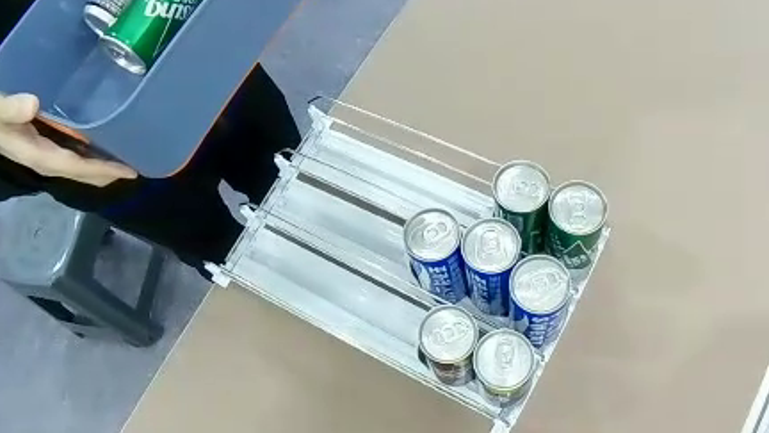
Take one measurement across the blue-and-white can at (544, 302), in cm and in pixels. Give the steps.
Physical span ≈ 4.8 cm
Endpoints: (511, 302), (568, 302)
Span in pixels = 568 - 511 = 57 px
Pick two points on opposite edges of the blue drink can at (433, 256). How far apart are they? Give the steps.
Physical span ≈ 4.3 cm
Endpoints: (410, 259), (459, 253)
Span in pixels = √((459 - 410)² + (259 - 253)²) = 49 px
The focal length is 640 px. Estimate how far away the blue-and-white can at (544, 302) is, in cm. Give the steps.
Depth = focal length × physical span / span in pixels = 640 × 4.8 / 57 = 53.9 cm
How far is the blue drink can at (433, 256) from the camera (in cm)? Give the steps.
Depth = focal length × physical span / span in pixels = 640 × 4.3 / 49 = 56.2 cm
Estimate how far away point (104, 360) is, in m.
1.78
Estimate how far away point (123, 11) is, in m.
0.49
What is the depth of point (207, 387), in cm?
70.7
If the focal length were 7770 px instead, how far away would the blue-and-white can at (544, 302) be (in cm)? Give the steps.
Depth = focal length × physical span / span in pixels = 7770 × 4.8 / 57 = 654.3 cm
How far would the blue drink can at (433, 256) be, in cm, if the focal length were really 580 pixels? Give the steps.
Depth = focal length × physical span / span in pixels = 580 × 4.3 / 49 = 50.9 cm
